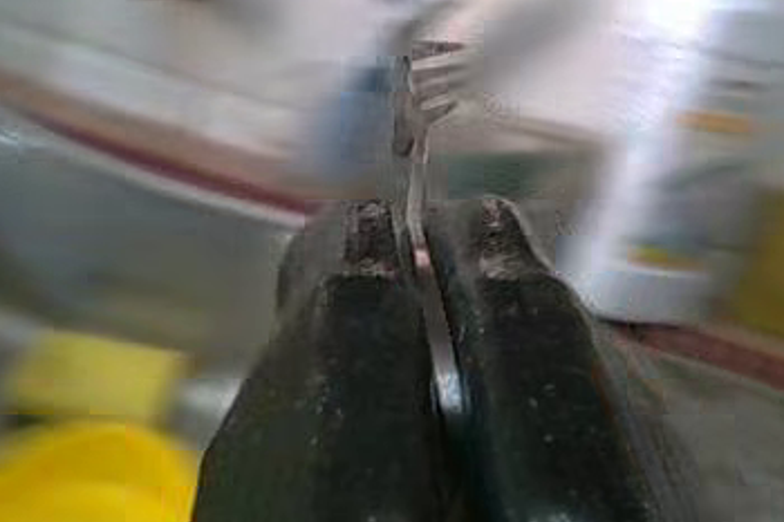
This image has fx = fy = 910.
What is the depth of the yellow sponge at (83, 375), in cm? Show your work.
Real size ≈ 10.0 cm
Edges: (15, 371), (176, 381)
Size in the image = √((176 - 15)² + (381 - 371)²) = 161 px
Distance = focal length · real size / size in the image = 910 · 10.0 / 161 = 56.5 cm
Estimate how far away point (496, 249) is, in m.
0.083
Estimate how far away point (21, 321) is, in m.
0.610
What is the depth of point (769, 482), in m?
0.499
